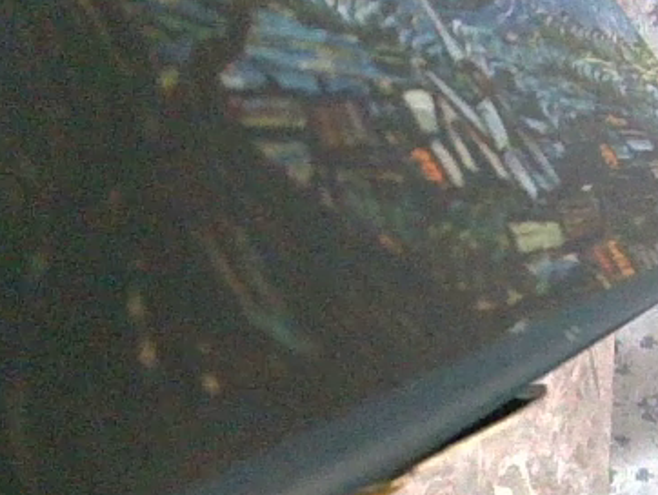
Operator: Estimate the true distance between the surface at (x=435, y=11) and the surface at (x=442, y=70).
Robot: ~0.008 m
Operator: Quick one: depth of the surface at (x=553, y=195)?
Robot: ~0.089 m
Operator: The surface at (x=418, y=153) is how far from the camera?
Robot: ~0.079 m
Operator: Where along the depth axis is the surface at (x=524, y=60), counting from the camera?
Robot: ~0.096 m
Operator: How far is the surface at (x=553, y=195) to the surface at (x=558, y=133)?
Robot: ~0.010 m
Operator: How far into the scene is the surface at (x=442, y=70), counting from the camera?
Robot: ~0.087 m
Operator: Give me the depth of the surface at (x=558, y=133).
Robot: ~0.094 m
